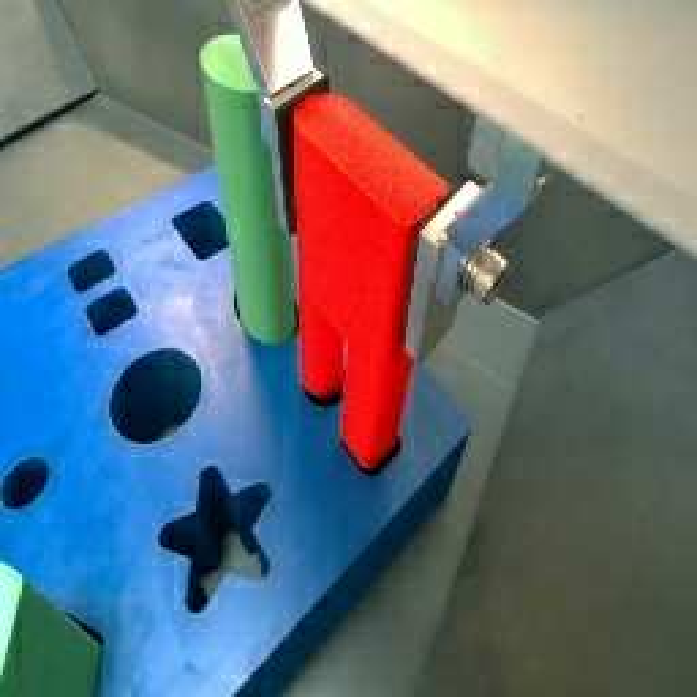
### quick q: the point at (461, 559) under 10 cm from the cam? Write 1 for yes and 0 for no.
0

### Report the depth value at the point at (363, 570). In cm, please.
18.4 cm

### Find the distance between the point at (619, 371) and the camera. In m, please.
0.214 m

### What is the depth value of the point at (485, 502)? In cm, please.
22.5 cm

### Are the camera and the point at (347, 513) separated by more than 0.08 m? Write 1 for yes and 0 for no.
1

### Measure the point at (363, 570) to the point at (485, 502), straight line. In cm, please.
8.0 cm

